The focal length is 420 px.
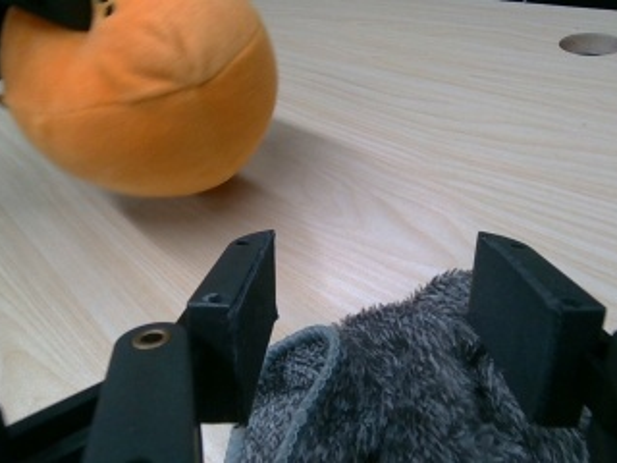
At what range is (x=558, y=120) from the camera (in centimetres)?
26.6

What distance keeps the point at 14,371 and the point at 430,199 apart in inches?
8.84

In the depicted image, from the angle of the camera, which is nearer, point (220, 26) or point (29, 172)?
point (220, 26)

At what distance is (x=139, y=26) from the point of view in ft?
0.60

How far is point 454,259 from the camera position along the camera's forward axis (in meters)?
0.20

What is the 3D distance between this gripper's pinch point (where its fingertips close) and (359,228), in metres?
0.12

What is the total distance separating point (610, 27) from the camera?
13.88 inches

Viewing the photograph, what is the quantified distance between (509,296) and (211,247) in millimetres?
184

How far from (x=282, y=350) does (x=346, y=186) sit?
0.434ft

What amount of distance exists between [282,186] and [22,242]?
0.558 ft

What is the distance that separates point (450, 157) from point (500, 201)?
0.05 meters

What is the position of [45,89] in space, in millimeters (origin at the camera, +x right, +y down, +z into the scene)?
(-118, -64, 194)

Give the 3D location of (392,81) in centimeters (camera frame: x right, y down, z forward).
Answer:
(7.1, -12.5, 34.7)

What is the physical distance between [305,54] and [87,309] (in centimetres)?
31.8

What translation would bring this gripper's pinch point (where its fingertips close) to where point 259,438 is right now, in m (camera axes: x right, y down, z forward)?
(-0.031, 0.059, 0.022)

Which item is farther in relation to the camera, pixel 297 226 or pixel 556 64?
pixel 556 64

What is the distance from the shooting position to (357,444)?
12.4cm

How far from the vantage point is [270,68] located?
0.22m

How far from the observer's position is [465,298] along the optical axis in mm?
149

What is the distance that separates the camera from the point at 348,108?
1.073ft

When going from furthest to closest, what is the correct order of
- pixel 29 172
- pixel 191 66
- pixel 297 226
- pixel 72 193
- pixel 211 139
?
pixel 29 172, pixel 72 193, pixel 297 226, pixel 211 139, pixel 191 66

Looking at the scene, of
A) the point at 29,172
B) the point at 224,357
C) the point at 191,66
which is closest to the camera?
the point at 224,357

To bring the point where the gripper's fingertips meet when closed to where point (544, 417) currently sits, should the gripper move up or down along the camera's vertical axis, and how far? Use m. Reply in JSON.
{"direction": "down", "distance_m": 0.026}

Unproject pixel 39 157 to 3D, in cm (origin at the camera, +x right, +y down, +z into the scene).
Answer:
(-22.3, -6.2, 36.1)

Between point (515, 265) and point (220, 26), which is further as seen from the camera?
point (220, 26)

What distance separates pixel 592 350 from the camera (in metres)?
0.07

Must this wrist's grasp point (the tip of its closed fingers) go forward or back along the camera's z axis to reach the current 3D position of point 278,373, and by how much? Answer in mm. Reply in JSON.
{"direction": "forward", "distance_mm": 39}
